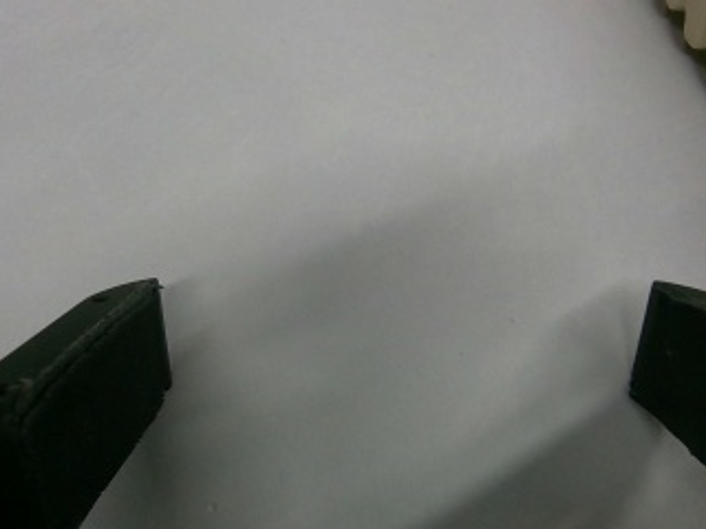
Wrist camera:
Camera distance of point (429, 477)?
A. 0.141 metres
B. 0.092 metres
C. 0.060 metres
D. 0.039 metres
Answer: B. 0.092 metres
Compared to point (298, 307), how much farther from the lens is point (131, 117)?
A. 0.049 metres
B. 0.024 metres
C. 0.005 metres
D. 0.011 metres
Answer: B. 0.024 metres
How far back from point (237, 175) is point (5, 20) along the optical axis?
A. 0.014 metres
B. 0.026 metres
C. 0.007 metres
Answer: B. 0.026 metres
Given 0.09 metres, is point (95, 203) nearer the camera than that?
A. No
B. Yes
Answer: A. No
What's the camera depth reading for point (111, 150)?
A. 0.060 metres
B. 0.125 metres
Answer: B. 0.125 metres
